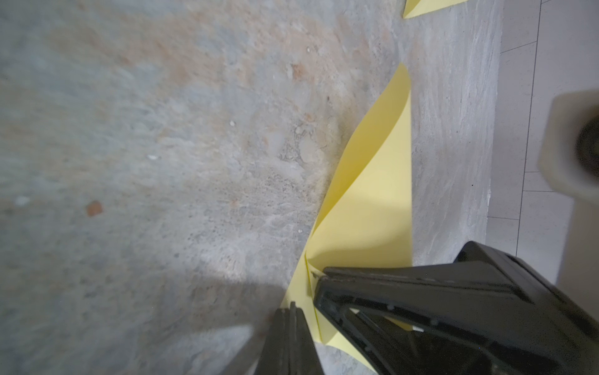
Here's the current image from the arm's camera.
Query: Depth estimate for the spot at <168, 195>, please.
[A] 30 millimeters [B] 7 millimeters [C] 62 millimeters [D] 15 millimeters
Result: C
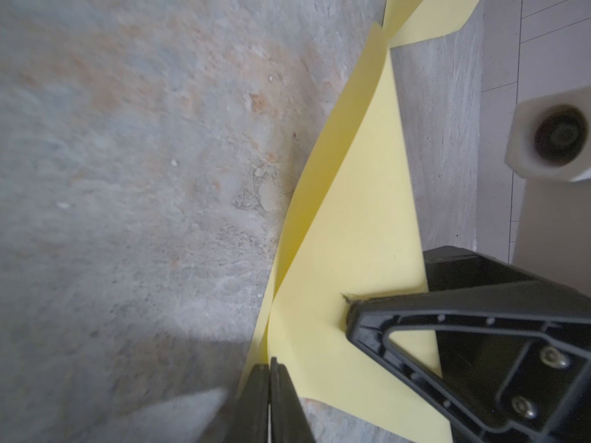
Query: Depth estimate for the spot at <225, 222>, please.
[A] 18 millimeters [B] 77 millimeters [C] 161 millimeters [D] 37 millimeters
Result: B
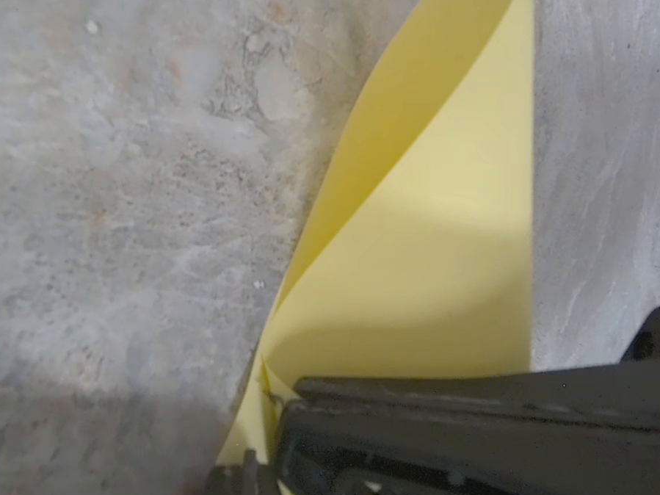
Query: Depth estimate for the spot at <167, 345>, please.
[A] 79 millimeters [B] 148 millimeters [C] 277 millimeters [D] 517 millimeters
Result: A
